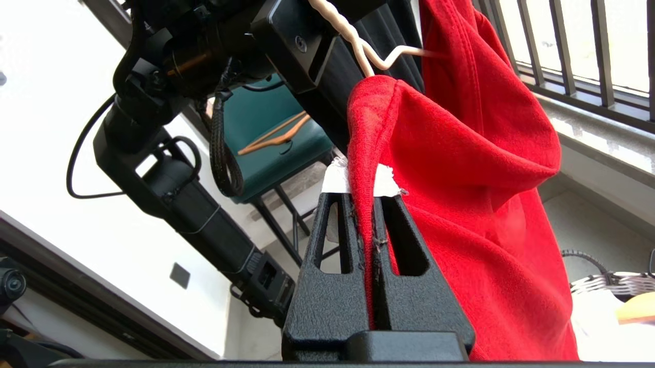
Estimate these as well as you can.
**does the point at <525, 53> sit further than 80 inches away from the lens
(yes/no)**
no

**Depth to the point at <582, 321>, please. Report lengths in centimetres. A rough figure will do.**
Around 57 centimetres.

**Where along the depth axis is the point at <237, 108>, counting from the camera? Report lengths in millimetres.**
Close to 1470 millimetres.

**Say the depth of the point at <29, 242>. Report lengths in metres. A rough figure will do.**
That's 0.96 metres.

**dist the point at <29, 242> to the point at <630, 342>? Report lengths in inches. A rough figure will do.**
Roughly 57 inches.

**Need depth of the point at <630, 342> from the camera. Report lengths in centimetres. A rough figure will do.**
Around 52 centimetres.

